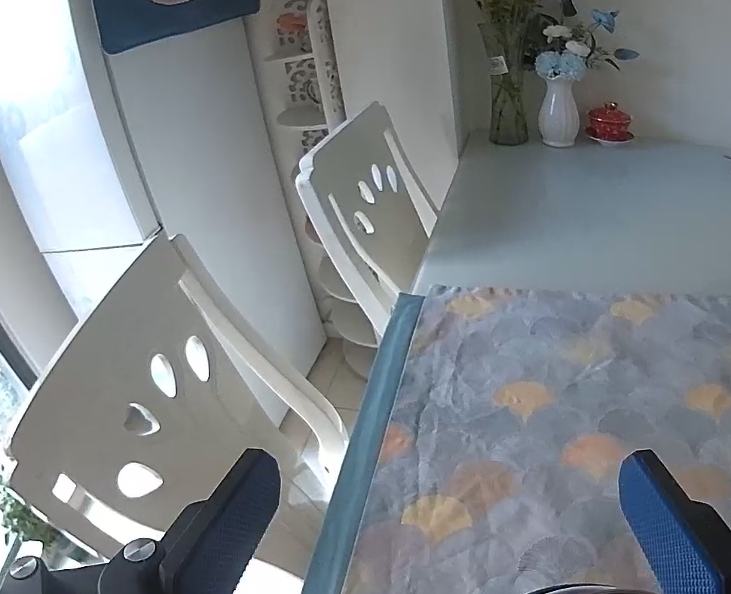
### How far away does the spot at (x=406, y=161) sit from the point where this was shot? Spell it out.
Nine hundred fifteen millimetres.

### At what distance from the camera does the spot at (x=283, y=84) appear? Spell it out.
One thousand one hundred forty-five millimetres.

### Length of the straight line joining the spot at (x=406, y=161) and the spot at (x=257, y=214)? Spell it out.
Five hundred nineteen millimetres.

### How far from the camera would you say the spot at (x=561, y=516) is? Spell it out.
Three hundred thirteen millimetres.

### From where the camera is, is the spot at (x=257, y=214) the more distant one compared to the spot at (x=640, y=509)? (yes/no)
Yes.

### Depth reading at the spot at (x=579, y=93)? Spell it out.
Nine hundred thirty-two millimetres.

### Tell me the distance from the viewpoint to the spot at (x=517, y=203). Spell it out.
Seven hundred fifty millimetres.

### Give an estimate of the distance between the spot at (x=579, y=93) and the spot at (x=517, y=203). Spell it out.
Four hundred forty millimetres.

